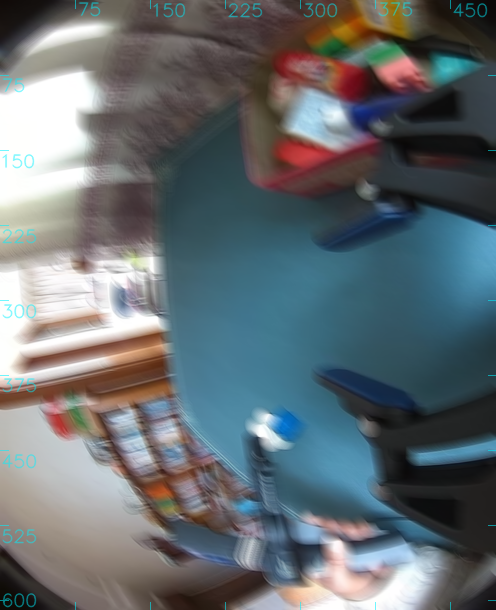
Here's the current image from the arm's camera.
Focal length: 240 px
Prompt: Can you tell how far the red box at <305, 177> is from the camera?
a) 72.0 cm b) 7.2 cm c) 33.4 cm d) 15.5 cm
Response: d) 15.5 cm

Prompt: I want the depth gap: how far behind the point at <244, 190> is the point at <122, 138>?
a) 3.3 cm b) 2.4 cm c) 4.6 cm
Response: c) 4.6 cm

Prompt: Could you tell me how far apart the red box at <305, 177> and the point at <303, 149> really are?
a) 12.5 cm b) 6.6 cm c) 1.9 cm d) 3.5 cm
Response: d) 3.5 cm

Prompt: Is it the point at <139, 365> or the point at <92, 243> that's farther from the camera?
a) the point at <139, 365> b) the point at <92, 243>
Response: a) the point at <139, 365>

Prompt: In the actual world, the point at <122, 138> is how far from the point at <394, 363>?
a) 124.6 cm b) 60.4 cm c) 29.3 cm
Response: b) 60.4 cm

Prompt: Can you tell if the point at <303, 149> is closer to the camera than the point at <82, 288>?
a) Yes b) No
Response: a) Yes

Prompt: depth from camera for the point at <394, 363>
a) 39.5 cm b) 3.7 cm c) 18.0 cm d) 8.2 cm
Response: c) 18.0 cm

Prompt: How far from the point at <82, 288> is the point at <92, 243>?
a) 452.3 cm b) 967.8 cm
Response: a) 452.3 cm

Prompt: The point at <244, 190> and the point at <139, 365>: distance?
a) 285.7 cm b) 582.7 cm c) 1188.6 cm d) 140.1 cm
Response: d) 140.1 cm

